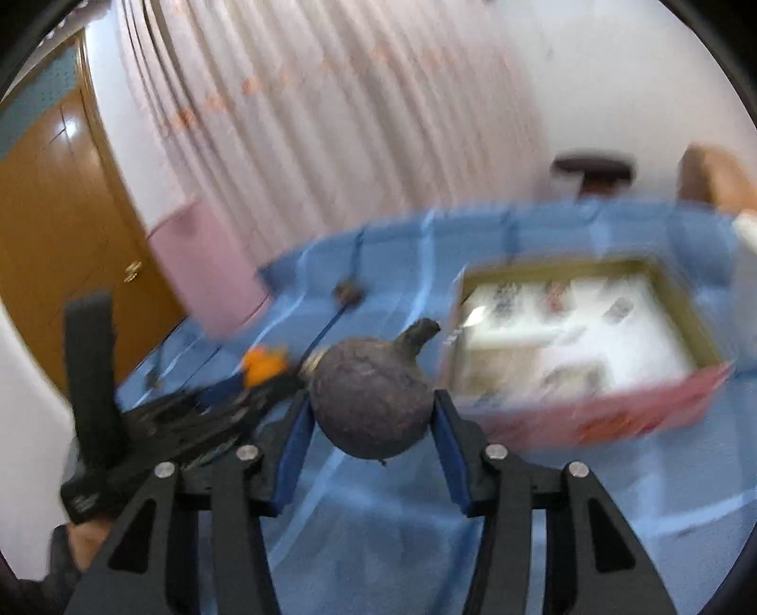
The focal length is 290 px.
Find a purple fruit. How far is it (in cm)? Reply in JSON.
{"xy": [372, 398], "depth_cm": 9.8}
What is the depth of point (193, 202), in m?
0.346
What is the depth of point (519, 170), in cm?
165.3
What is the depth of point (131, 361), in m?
0.920
